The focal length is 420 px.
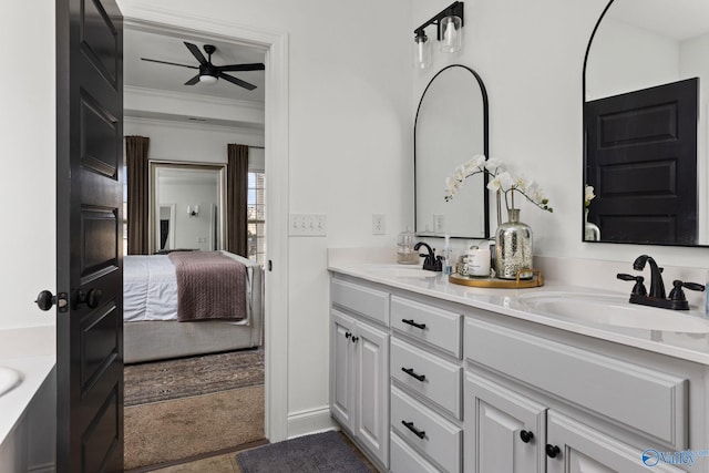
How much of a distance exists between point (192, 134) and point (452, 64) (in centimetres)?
476

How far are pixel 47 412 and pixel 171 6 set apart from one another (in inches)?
72.2

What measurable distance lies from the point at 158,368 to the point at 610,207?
331 centimetres

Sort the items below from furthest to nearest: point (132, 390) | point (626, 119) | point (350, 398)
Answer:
point (132, 390), point (350, 398), point (626, 119)

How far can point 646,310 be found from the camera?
1207 mm

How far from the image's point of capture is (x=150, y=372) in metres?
3.26

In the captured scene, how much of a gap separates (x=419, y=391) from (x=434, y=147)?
53.4 inches

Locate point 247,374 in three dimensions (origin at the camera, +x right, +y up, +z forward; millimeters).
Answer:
(-814, -1055, 3205)

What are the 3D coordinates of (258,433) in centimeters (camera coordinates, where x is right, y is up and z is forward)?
(-52, -107, 229)

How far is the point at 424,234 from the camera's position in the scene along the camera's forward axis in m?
2.46

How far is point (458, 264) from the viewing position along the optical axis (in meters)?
1.76

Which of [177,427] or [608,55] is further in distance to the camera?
[177,427]

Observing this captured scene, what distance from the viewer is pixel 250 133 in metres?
6.34

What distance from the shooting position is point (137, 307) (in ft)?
11.2

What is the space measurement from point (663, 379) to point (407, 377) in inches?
37.2

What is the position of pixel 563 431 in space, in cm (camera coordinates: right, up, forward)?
(50, -47, 101)

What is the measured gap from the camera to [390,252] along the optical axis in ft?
8.13

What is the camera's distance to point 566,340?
1.00 m

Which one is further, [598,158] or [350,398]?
[350,398]

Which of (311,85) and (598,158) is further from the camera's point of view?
(311,85)

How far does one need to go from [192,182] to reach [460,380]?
556cm

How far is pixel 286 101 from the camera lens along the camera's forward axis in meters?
2.21

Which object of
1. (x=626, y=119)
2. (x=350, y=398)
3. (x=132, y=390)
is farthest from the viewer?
(x=132, y=390)
